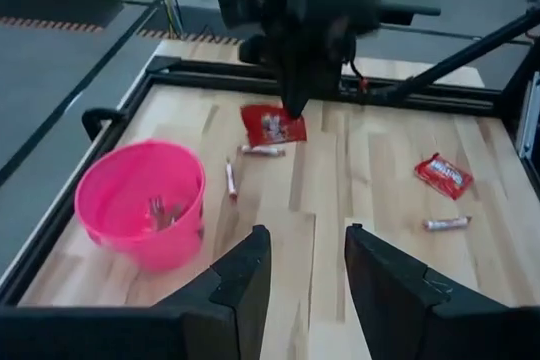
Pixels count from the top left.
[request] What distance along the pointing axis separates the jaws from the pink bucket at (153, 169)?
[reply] About 32.7 centimeters, forward only.
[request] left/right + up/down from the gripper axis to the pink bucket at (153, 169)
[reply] The gripper should go 18.5 centimeters to the left and 7.9 centimeters down.
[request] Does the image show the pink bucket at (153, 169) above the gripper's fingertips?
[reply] Yes.
